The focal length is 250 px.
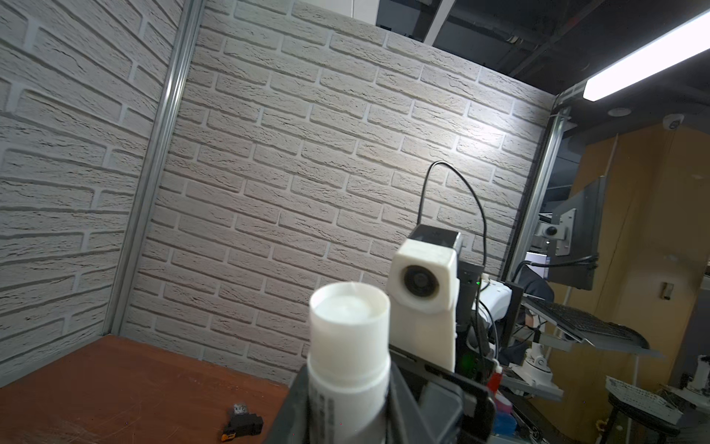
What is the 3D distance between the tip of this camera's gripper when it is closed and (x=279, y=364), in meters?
0.726

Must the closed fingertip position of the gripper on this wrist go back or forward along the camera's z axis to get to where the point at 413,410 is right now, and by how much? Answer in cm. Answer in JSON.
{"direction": "back", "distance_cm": 2.4}

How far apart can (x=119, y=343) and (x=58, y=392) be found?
172mm

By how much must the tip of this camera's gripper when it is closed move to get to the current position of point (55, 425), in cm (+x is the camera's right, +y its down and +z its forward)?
(-48.4, 24.8, 31.6)

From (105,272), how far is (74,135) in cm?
32.5

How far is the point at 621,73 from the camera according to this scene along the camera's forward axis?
0.522 meters

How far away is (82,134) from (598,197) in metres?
1.088

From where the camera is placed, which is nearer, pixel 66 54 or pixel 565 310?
pixel 66 54

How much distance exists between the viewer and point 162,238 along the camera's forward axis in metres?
0.691

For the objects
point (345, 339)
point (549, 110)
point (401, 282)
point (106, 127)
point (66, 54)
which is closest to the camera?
point (345, 339)

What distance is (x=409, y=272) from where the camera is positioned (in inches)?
5.87

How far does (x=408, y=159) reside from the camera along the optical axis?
69.2cm

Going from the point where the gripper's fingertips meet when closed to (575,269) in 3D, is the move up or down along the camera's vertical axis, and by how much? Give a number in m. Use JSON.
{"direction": "down", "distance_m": 0.027}

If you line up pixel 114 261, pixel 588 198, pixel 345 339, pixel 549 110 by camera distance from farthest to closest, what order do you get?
pixel 549 110, pixel 114 261, pixel 588 198, pixel 345 339

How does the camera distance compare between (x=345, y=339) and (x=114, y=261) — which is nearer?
(x=345, y=339)

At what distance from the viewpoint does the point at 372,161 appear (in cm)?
68.9

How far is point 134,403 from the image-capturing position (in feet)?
1.608

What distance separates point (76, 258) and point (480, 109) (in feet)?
3.444

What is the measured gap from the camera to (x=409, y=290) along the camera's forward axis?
0.152m

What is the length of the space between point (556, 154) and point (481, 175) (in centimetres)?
20.9

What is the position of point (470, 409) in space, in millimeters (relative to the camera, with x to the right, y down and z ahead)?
(74, 100, 150)

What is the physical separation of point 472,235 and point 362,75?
518 mm

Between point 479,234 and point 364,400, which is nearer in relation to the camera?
point 364,400

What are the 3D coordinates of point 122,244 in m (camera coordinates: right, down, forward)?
(-0.599, 0.032, 0.663)

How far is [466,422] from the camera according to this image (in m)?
0.153

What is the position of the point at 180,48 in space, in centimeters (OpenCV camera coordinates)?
(-43.5, -44.4, 64.7)

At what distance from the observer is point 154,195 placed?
0.675m
